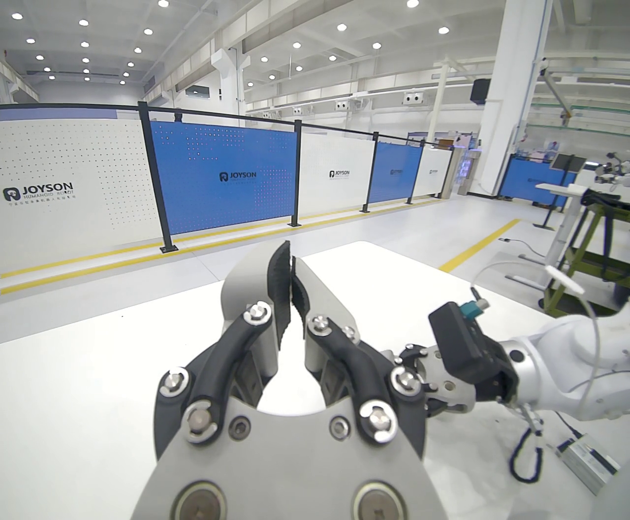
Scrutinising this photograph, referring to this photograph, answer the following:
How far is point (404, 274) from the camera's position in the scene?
2.158ft

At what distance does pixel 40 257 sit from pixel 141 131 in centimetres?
118.1

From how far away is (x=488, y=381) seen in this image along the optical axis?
232 mm

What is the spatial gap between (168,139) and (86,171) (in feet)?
2.04

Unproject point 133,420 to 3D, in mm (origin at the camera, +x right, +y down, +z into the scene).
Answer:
(-205, 197, 278)

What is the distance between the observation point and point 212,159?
6.755 ft

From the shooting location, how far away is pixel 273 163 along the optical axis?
244.9 centimetres

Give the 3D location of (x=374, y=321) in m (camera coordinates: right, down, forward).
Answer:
(0.155, 0.119, 0.472)

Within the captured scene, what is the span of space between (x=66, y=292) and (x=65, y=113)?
116.2 cm

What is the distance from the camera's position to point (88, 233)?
1.71 meters

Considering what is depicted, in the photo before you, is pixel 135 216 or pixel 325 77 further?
pixel 325 77

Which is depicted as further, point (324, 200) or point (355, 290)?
point (324, 200)

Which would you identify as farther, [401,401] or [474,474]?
[474,474]

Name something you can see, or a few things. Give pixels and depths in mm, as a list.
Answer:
- table (97, 375): 328 mm

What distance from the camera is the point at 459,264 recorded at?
2.26 metres

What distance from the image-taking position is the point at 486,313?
50.9cm

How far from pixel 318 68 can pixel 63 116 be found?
6.43 meters

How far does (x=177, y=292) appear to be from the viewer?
154.3cm
